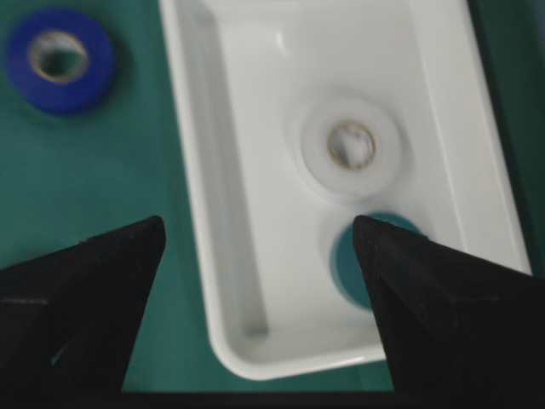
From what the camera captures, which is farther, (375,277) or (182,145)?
(182,145)

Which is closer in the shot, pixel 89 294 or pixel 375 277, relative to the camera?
pixel 89 294

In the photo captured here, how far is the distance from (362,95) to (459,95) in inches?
2.84

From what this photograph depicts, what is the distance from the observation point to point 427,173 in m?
0.426

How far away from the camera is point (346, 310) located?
1.298 ft

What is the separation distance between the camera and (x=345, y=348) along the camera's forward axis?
1.177ft

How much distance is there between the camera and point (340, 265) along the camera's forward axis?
384 millimetres

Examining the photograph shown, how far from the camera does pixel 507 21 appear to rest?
46.1 centimetres

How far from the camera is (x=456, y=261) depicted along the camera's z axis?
4.27 inches

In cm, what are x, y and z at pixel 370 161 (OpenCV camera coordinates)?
(7.4, -3.8, 40.2)

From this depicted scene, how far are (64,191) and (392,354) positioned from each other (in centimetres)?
32.0

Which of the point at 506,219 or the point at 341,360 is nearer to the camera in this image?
the point at 341,360

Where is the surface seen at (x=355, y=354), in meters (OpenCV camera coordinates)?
(0.055, 0.090, 0.351)

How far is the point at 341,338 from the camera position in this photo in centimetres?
37.7

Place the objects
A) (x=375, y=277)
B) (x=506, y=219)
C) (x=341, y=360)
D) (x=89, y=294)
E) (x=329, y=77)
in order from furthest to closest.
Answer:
1. (x=329, y=77)
2. (x=506, y=219)
3. (x=341, y=360)
4. (x=375, y=277)
5. (x=89, y=294)

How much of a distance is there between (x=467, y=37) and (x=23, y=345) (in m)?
0.401

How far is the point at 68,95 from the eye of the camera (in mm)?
385

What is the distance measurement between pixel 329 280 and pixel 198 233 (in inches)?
4.20

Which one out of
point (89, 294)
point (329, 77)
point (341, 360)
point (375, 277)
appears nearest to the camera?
point (89, 294)

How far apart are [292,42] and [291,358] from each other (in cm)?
23.9

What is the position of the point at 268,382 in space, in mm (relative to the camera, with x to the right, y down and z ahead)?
(0, 117, 382)

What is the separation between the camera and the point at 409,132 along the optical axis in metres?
0.430

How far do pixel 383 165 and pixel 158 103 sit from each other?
6.76 inches
